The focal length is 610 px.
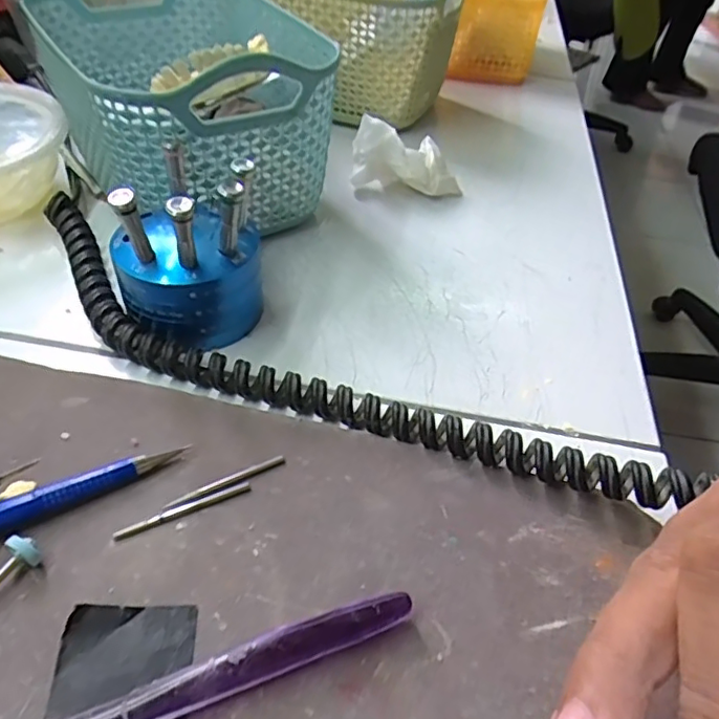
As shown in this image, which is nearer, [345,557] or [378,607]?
[378,607]

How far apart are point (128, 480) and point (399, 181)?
23.1 cm

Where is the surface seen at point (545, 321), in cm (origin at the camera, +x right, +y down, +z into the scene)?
(8.8, -1.8, 28.7)

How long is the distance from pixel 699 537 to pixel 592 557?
8.2 cm

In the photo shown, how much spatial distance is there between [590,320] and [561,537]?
0.126 m

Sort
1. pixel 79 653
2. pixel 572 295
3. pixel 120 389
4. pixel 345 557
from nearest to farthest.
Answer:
pixel 79 653, pixel 345 557, pixel 120 389, pixel 572 295

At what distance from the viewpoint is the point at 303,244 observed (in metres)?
0.316

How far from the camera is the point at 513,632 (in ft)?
0.584

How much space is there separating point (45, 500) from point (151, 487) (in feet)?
0.103

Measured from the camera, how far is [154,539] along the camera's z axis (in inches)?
7.50

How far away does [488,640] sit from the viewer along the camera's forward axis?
0.577 feet

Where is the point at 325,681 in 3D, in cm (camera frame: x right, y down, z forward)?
(-0.9, 8.7, 16.4)

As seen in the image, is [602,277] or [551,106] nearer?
[602,277]

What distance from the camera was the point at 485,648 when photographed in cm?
17.4

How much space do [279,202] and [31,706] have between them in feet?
0.738

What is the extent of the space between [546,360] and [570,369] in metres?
0.011

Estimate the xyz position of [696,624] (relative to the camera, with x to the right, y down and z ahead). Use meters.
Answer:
(0.064, 0.050, 0.116)

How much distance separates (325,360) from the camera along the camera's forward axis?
0.258 m

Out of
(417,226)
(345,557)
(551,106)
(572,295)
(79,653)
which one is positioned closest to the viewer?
(79,653)

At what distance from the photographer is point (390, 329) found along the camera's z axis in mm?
277

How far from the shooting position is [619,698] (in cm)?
11.2

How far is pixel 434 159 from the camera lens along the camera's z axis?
1.144 ft

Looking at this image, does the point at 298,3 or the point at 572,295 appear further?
the point at 298,3
